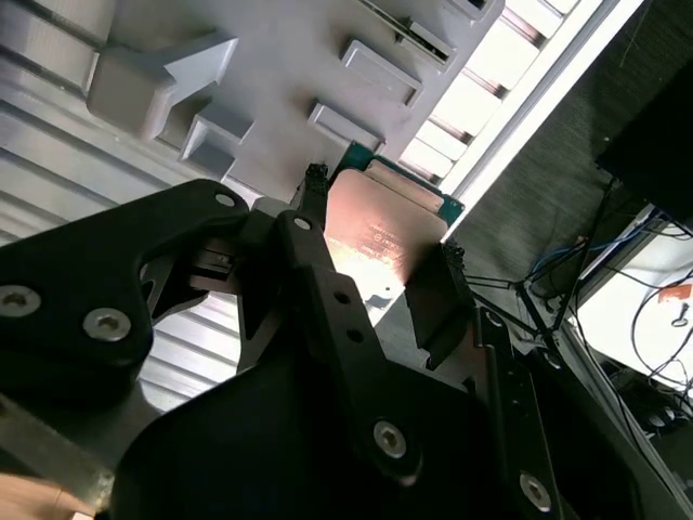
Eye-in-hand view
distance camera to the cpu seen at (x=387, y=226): 14.4 centimeters
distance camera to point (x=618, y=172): 110.8 centimeters
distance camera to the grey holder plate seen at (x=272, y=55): 29.4 centimeters
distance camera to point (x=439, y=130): 32.6 centimeters
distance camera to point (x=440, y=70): 28.1 centimeters
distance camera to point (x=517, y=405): 8.4 centimeters
